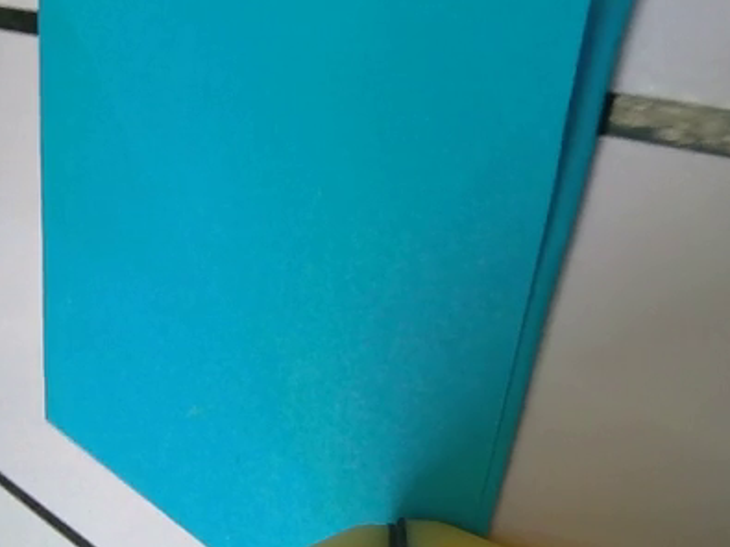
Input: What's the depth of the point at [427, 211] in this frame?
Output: 8.1 centimeters
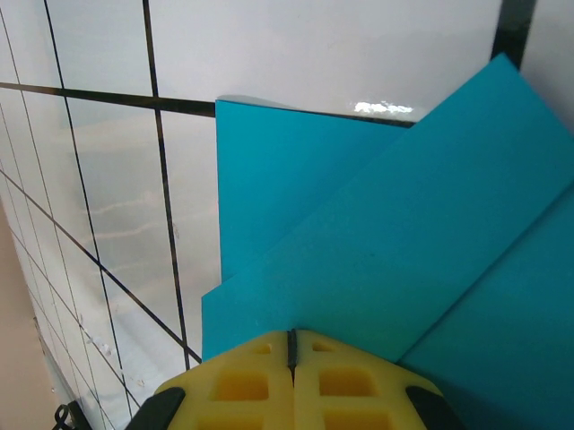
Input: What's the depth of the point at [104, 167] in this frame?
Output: 16.6 centimeters
